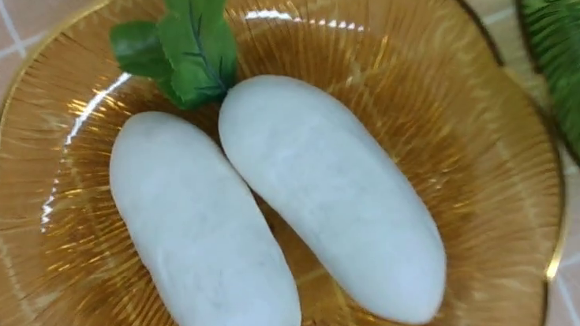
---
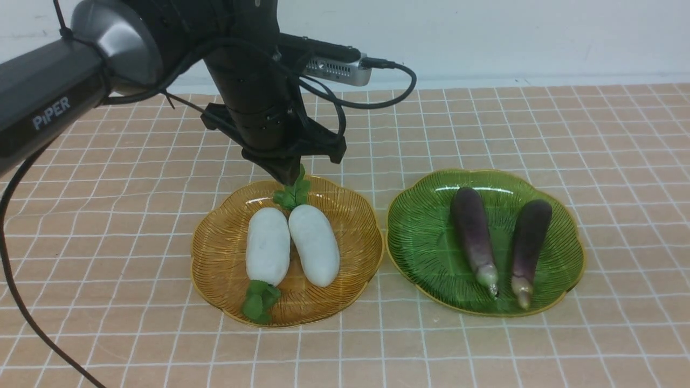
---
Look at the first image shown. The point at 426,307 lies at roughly 11 inches from the camera.
